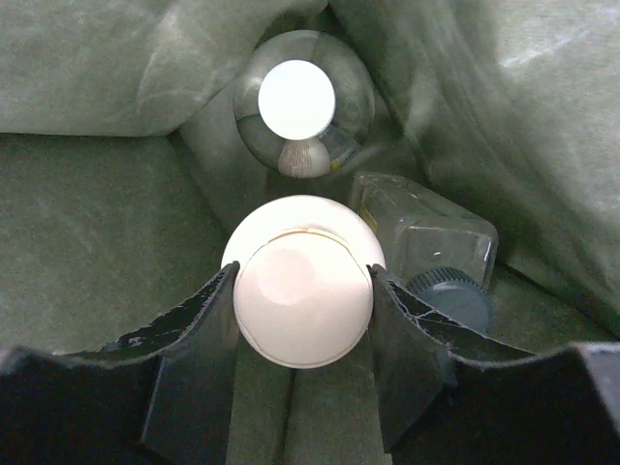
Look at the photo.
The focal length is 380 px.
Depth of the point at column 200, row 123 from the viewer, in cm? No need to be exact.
Roughly 31 centimeters
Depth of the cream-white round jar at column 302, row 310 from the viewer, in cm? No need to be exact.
Roughly 12 centimeters
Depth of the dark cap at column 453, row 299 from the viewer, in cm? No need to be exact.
Roughly 15 centimeters
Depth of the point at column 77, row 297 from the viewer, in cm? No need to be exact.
Roughly 16 centimeters
